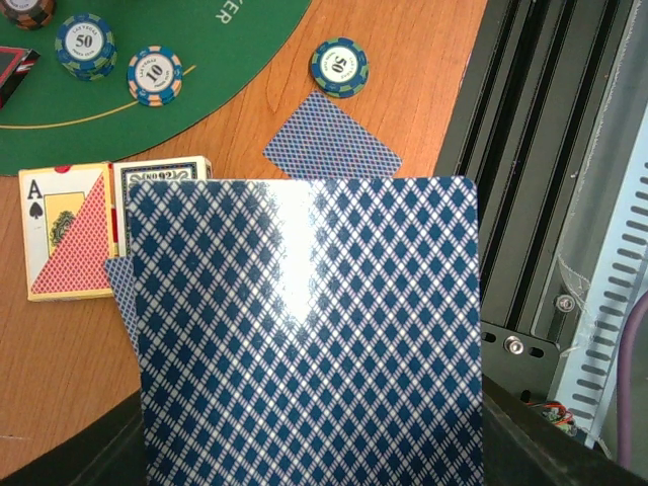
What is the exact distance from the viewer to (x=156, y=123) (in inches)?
11.44

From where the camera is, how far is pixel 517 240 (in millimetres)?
288

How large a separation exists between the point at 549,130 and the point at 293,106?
18.9 cm

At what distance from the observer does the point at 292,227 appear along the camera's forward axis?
0.07 m

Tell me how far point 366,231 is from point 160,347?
0.128 ft

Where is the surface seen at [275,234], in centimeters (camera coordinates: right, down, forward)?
(-0.7, -0.2, 6.6)

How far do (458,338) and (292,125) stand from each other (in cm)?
24.8

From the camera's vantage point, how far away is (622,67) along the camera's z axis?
28.6 centimetres

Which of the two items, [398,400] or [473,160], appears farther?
[473,160]

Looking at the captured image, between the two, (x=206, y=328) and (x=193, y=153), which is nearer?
(x=206, y=328)

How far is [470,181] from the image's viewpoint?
71 mm

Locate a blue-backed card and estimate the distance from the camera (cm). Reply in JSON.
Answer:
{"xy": [304, 334], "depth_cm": 6.7}

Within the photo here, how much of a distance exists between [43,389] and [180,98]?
0.24 m

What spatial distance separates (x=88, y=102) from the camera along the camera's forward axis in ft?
0.96

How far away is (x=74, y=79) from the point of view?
292 mm

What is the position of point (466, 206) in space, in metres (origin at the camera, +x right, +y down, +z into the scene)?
(0.026, -0.007, 0.071)

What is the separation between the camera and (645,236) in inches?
11.20
